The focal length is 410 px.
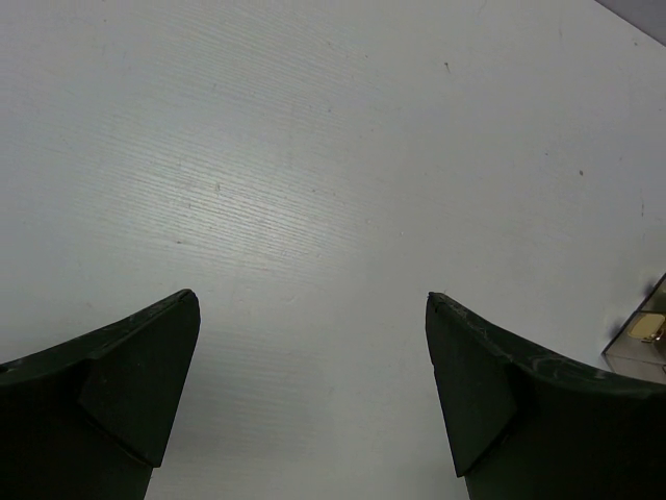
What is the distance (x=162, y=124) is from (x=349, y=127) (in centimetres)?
15.4

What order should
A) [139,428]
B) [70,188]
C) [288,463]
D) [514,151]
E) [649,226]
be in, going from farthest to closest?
[649,226] > [514,151] > [288,463] > [70,188] > [139,428]

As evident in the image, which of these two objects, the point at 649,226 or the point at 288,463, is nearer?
the point at 288,463

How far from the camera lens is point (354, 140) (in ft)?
1.190

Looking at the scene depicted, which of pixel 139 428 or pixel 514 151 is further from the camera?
pixel 514 151

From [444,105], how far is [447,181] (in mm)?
75

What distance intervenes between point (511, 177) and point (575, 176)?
3.79 inches

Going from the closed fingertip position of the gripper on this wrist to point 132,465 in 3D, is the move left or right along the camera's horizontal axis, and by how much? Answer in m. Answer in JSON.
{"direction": "left", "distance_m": 0.042}

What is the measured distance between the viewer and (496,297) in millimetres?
411

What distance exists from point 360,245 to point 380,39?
194 mm

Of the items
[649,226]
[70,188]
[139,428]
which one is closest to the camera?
[139,428]

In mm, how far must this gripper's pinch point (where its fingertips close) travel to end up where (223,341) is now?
187

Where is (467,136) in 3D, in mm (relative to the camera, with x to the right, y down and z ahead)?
(143, -117, 408)

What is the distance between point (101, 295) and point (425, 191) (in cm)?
28.6

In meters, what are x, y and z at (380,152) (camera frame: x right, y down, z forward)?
(0.050, -0.092, 0.371)

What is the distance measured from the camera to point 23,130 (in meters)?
0.274

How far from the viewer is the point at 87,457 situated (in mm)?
79

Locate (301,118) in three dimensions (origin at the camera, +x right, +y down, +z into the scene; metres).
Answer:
(-0.020, -0.115, 0.346)

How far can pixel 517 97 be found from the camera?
1.423 ft

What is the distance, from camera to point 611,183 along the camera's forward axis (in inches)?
18.92

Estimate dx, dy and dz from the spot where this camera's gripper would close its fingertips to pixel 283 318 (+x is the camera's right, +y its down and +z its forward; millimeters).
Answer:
(-28, 35, 182)

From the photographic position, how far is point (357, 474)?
1.139 feet

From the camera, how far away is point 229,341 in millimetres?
316

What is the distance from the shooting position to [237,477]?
0.312m

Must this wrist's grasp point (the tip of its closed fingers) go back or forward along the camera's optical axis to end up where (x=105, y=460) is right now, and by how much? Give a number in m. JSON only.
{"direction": "back", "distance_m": 0.063}

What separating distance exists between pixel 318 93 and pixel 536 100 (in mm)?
255

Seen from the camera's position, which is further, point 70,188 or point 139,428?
point 70,188
